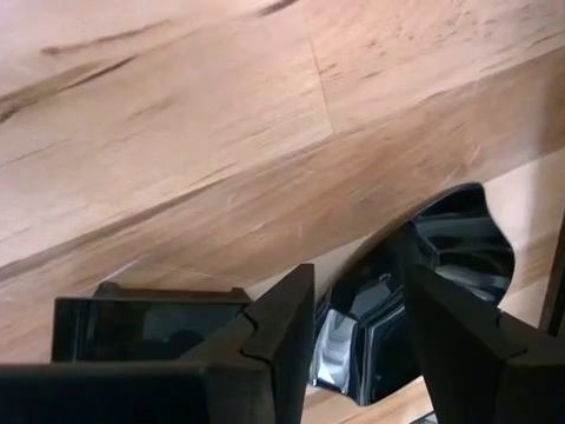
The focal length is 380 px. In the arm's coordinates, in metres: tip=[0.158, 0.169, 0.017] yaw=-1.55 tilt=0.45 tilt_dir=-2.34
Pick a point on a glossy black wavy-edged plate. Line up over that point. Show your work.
Glossy black wavy-edged plate: at (451, 240)
Spot straight below the gripper: (330, 212)
Error right in the picture: about 0.049 m
Error up in the picture: about -0.023 m
Picture right, in the arm's axes = (cos(yaw), sin(yaw)) = (cos(-1.55), sin(-1.55)) = (0.021, -1.000)
Picture up, in the arm's axes = (-sin(yaw), cos(yaw)) = (1.000, 0.021)
Move = error right * picture right + error up * picture up = 0.049 * (0.021, -1.000) + (-0.023) * (1.000, 0.021) = (-0.022, -0.049) m
Target = tip + move = (0.158, 0.169) + (-0.022, -0.049) = (0.136, 0.120) m
Length of the move = sqrt((-0.022)^2 + (-0.049)^2) = 0.054 m
Lined up to begin with (within 0.02 m)? 0.054 >= 0.02, so no
